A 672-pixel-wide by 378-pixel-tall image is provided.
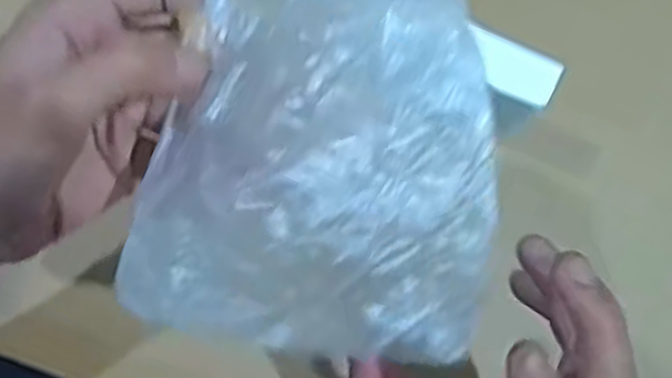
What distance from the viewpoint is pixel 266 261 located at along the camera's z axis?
0.252 m

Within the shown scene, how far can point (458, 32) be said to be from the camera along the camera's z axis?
0.244 meters

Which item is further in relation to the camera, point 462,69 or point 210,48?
point 210,48

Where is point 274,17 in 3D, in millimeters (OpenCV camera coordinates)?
(-20, -55, 271)

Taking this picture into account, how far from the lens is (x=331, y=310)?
248 millimetres

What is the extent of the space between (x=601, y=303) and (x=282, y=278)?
10.4 cm

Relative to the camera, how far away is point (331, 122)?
0.826 feet

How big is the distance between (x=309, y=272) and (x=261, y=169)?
35mm

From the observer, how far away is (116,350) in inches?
16.36

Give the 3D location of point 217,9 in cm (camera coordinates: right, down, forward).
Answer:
(-4.0, -6.1, 28.7)

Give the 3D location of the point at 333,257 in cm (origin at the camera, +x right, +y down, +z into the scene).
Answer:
(-0.1, 2.0, 24.6)

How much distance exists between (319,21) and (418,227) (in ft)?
0.230

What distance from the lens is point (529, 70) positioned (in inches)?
14.42

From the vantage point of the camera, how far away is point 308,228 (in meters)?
0.249

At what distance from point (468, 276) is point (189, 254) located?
0.086 m

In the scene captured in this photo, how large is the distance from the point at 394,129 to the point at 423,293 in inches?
1.89

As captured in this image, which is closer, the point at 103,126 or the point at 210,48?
the point at 210,48

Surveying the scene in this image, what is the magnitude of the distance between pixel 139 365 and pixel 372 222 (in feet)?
0.706

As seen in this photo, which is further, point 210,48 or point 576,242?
point 576,242

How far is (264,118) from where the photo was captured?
0.260 metres

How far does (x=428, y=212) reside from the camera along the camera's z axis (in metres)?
0.244

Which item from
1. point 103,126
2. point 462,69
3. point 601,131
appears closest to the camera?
point 462,69

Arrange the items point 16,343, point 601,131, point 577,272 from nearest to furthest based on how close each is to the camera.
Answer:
point 577,272, point 16,343, point 601,131
